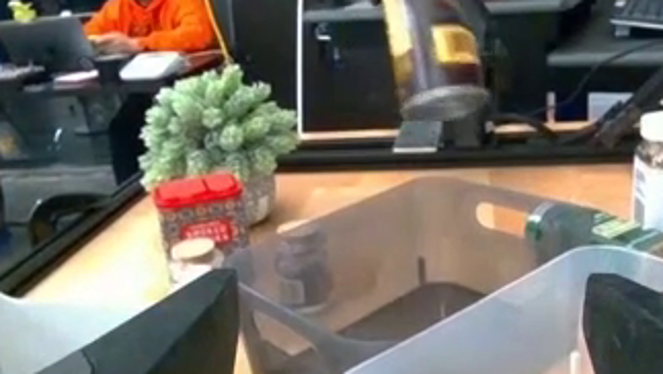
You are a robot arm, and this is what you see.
**Question:** Compute the depth of the spot at 118,58 in camera coordinates. Round it.
**Answer:** 2.24 m

**Question:** State how much farther from the camera the spot at 655,35 is than the spot at 661,85. Round it.
**Answer:** 0.35 m

**Question:** Estimate the distance from the camera to the spot at 152,163. Round it.
**Answer:** 0.61 m

**Question:** How far does the spot at 655,35 sit from the spot at 216,89? Round it.
**Answer:** 0.77 m

